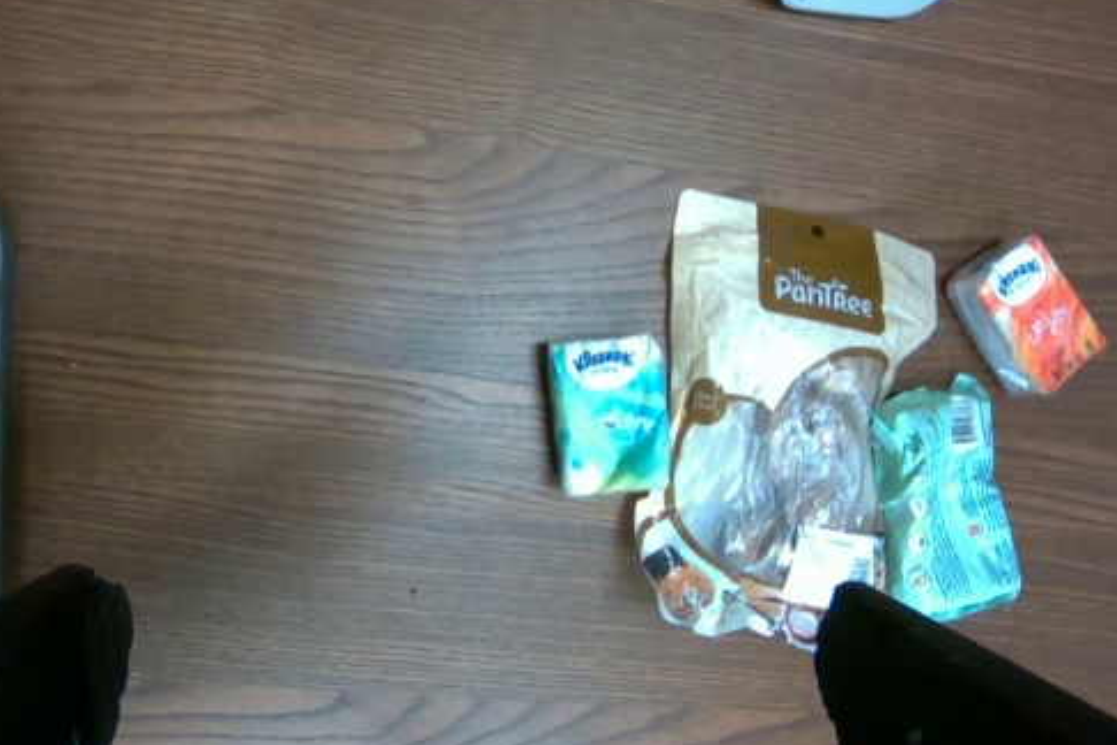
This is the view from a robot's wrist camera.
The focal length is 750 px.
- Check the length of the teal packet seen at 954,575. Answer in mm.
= 118
